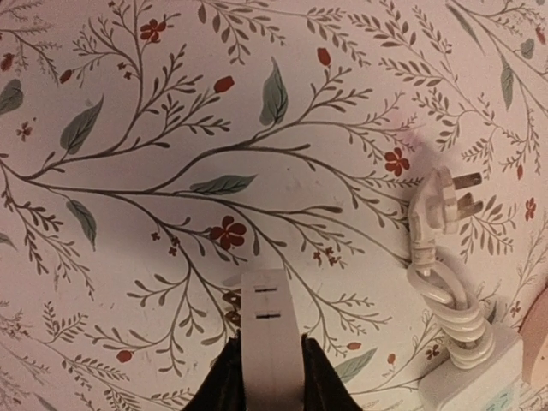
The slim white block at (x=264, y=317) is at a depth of 8.3 centimetres.
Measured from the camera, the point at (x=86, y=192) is 12.3 centimetres away.
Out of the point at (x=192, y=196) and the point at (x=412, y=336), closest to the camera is the point at (x=192, y=196).
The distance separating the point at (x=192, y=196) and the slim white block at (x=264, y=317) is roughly 6.8 centimetres.
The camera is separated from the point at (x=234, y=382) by 6.8 centimetres.
